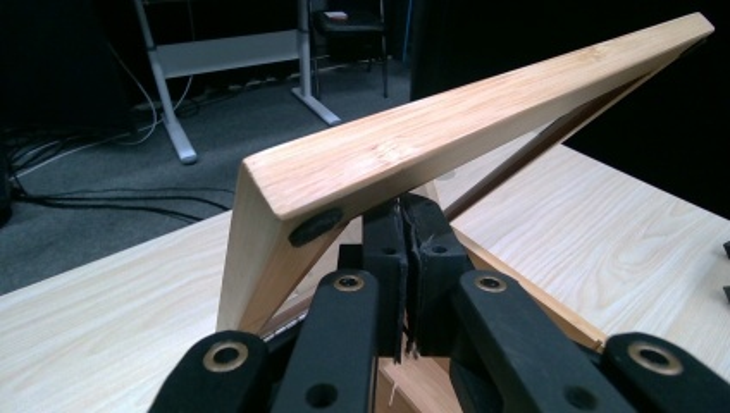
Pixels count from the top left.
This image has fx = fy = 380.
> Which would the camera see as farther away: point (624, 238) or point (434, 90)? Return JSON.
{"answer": "point (434, 90)"}
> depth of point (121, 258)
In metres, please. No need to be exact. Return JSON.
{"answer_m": 0.4}
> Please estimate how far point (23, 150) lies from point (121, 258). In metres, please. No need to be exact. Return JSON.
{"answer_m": 1.8}
